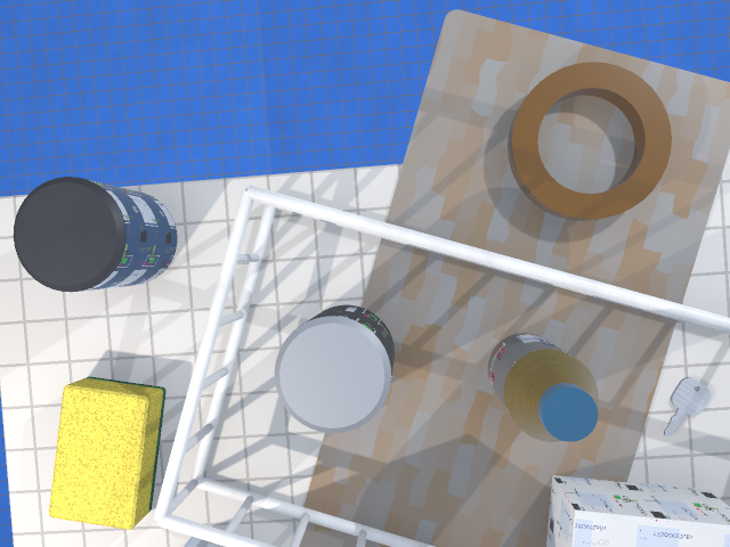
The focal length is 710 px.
Question: How far apart, point to point, are the key located at (x=687, y=401) and the bottle located at (x=544, y=389)?
Answer: Close to 0.191 m.

Question: Find the depth of the point at (x=504, y=449).
Answer: About 0.547 m from the camera.

Question: From this vantage point, how far off is the can located at (x=335, y=369)?
Answer: Maybe 0.445 m.

Question: The key located at (x=687, y=401) — depth?
Answer: Somewhere near 0.537 m.

